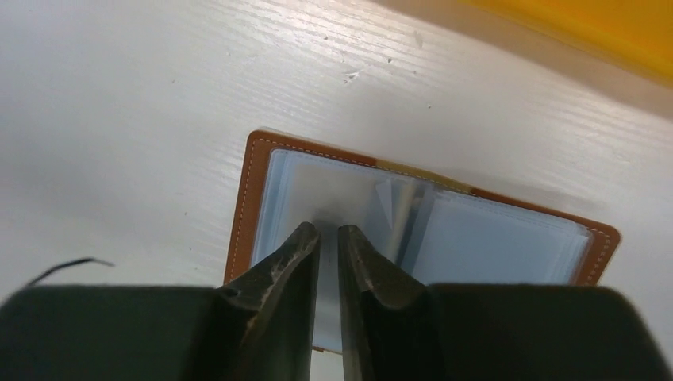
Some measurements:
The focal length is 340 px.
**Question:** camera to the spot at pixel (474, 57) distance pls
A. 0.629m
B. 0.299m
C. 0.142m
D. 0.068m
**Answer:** C.

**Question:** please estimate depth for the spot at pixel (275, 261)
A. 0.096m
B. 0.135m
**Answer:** A.

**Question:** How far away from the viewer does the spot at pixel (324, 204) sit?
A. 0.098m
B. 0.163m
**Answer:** B.

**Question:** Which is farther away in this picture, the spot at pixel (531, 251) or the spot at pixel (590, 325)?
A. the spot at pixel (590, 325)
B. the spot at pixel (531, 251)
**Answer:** B.

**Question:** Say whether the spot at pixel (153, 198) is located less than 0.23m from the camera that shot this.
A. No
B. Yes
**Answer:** B.

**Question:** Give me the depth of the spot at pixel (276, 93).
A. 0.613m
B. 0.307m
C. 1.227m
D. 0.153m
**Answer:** D.

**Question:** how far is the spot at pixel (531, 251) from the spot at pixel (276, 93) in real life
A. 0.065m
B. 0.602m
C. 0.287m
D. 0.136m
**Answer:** D.

